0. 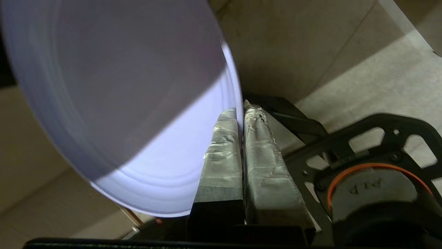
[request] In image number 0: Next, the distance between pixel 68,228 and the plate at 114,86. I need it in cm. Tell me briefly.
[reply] Roughly 108.4 centimetres in a straight line.
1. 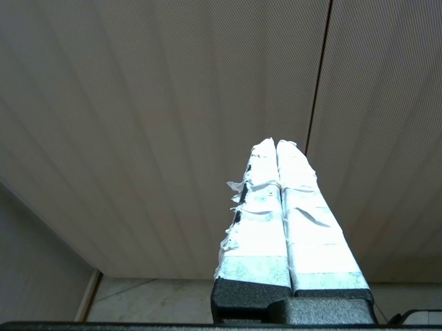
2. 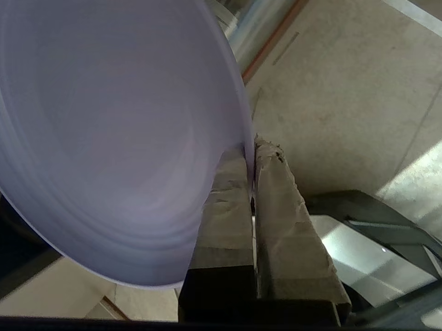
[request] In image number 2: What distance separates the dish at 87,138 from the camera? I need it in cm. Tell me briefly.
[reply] Approximately 19.3 centimetres.
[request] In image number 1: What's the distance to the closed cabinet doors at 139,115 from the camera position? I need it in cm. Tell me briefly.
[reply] Estimated at 35.9 centimetres.
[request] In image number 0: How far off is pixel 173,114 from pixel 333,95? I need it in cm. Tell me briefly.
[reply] Around 62.0 centimetres, point to point.
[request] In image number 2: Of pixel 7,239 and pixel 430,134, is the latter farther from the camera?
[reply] yes
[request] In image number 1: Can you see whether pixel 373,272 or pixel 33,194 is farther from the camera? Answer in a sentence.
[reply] Pixel 373,272, it's more distant.
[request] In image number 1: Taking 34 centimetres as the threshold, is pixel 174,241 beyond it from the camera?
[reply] yes
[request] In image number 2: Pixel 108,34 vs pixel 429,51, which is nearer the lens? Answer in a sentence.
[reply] Pixel 108,34 is closest.
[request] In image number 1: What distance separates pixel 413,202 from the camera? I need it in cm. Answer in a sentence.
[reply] The depth is 43.4 centimetres.
